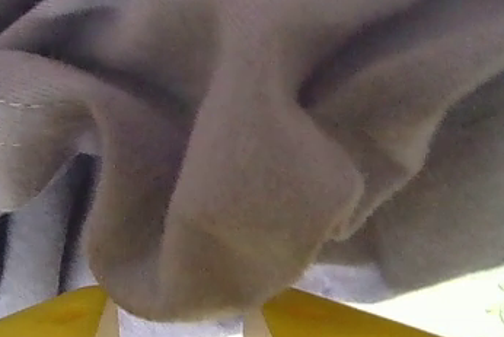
Query: How much up or down, in gripper terms, separates the jaws' aim from the wrinkled cloth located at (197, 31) in centimeters? Round it. Reply in plain English.
Result: In the gripper frame, the vertical correction needed to align with the wrinkled cloth is 4 centimetres up.
